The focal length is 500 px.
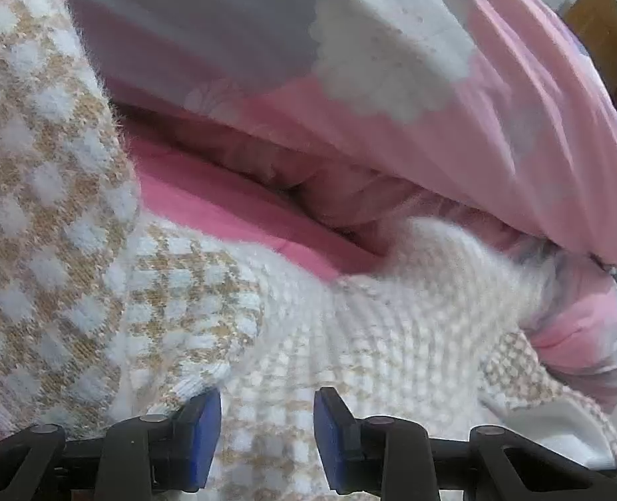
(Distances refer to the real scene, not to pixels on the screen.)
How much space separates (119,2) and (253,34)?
86 millimetres

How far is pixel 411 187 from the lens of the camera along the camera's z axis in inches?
18.64

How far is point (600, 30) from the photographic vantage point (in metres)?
1.977

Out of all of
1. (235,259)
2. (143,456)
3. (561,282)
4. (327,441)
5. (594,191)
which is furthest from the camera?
(561,282)

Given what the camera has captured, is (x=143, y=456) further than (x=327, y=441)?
No

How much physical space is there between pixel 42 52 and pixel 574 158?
0.453 m

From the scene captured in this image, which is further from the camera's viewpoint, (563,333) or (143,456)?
(563,333)

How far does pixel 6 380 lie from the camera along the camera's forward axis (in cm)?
9.5

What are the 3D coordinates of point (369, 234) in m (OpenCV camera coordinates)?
(0.060, -0.016, 0.494)

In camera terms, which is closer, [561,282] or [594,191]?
[594,191]

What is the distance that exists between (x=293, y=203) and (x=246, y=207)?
0.296ft

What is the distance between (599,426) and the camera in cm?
36.5

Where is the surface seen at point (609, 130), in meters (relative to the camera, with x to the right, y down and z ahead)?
(0.290, -0.118, 0.407)

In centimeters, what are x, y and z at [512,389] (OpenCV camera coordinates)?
(17.9, 11.8, 39.7)

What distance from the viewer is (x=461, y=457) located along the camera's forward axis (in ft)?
0.292

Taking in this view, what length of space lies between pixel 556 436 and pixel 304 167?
31.9 centimetres

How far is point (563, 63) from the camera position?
0.364 m

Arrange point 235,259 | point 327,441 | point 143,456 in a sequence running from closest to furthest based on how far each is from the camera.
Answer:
point 143,456
point 327,441
point 235,259

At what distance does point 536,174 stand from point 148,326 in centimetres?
39.5

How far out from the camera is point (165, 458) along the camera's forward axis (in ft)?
0.295

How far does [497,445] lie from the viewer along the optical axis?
86 millimetres

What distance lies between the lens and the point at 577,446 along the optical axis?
35.2 cm

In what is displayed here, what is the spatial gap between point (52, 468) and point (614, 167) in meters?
0.523
